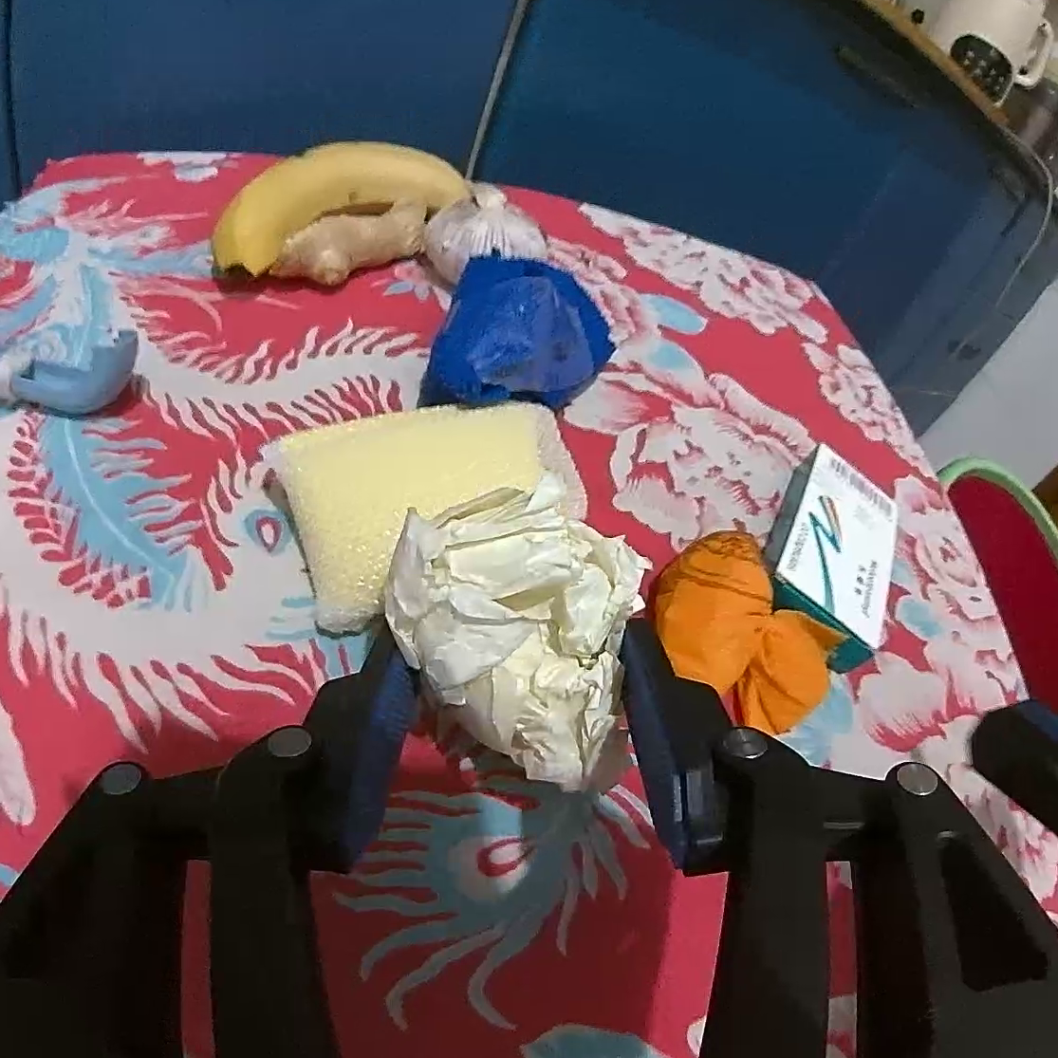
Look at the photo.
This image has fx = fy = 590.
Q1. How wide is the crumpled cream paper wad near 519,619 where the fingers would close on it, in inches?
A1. 1.8 in.

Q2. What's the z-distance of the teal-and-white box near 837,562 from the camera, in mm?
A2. 188 mm.

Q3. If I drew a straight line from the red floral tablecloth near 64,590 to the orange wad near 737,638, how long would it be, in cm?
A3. 18.9 cm.

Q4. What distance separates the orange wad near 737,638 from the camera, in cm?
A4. 15.3 cm.

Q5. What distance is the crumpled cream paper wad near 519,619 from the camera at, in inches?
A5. 4.0 in.

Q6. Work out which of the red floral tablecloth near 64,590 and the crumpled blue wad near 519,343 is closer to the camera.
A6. The red floral tablecloth.

